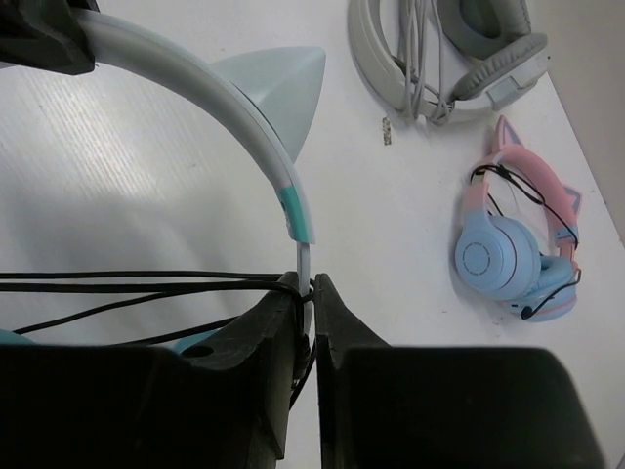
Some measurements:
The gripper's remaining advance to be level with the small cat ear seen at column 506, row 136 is 0.297 m.
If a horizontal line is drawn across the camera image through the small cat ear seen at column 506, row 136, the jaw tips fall below it.
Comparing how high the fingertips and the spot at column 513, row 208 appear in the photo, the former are lower.
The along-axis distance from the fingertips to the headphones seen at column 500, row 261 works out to 0.134 m.
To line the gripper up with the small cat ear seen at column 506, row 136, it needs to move 0.223 m to the right.
